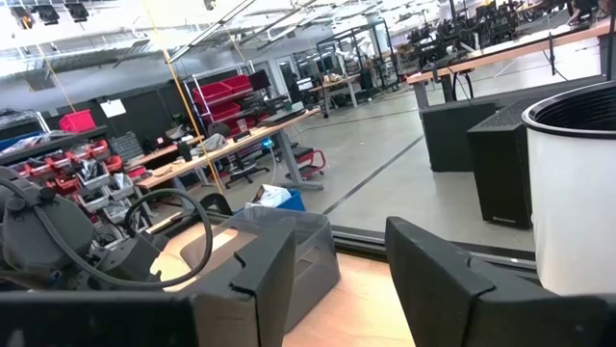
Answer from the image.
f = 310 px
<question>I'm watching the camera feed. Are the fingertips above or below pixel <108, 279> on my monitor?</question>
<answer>above</answer>
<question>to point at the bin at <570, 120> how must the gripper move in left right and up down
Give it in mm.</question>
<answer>133 to the right and 24 up</answer>
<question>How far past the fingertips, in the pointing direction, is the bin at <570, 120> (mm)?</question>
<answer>75</answer>
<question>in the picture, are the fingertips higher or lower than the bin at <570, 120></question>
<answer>lower</answer>
